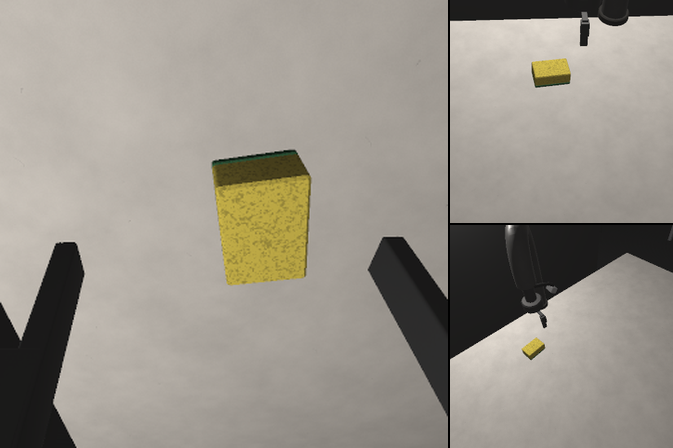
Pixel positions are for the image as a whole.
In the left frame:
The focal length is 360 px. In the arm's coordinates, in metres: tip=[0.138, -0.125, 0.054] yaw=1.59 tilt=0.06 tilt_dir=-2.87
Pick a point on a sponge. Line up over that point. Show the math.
Sponge: pixel (263, 216)
Where the gripper would land: (206, 117)
Error right in the image ≈ 0.036 m
Error up in the image ≈ -0.054 m
Image right, in the arm's axes = (cos(yaw), sin(yaw)) = (cos(1.59), sin(1.59)) = (-0.019, 1.000)
Image up, in the arm's axes = (-sin(yaw), cos(yaw)) = (-1.000, -0.019)
Move = error right · image right + error up · image up = 0.036 · (-0.019, 1.000) + (-0.054) · (-1.000, -0.019) = (0.053, 0.037) m
New position = tip + move = (0.138, -0.125) + (0.053, 0.037) = (0.191, -0.088) m
Length of the move = √(0.053² + 0.037²) = 0.065 m
Lined up already (within 0.02 m)? 0.065 ≥ 0.02, so no
